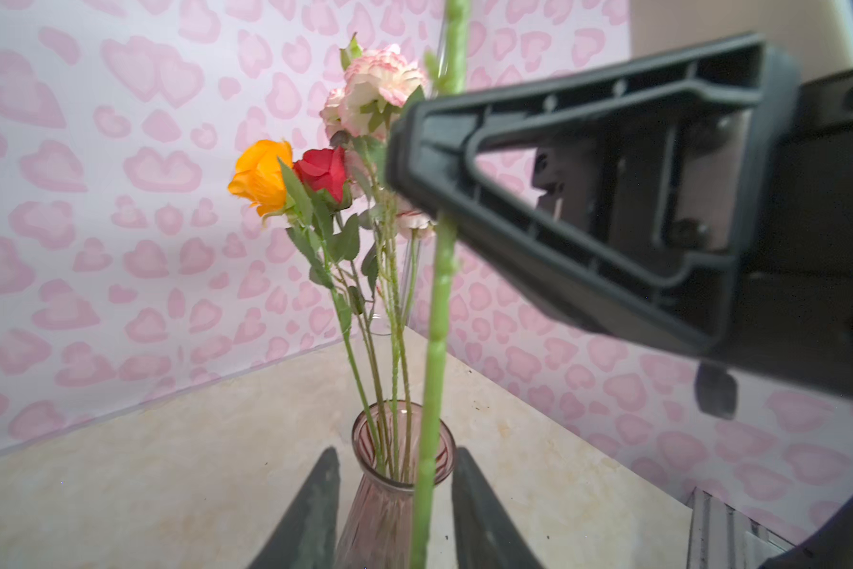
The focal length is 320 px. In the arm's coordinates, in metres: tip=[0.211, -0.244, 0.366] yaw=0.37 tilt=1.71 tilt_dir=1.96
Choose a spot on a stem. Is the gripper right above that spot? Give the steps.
Stem: at (436, 342)
Spot straight below the gripper: (390, 467)
Gap right in the image ≈ 0.005 m
Gap up in the image ≈ 0.000 m
Image right, in the arm's axes = (cos(yaw), sin(yaw)) = (cos(0.37), sin(0.37)) = (0.932, 0.362)
Image up, in the arm's axes = (-sin(yaw), cos(yaw)) = (-0.362, 0.932)
Move = gap right × image right + gap up × image up = 0.005 × (0.932, 0.362) + 0.000 × (-0.362, 0.932) = (0.005, 0.002) m
Goal = tip + move = (0.211, -0.244) + (0.005, 0.002) = (0.216, -0.242) m
Distance to move = √(0.005² + 0.002²) = 0.005 m
Lined up (within 0.02 m)? 0.005 < 0.02, so yes
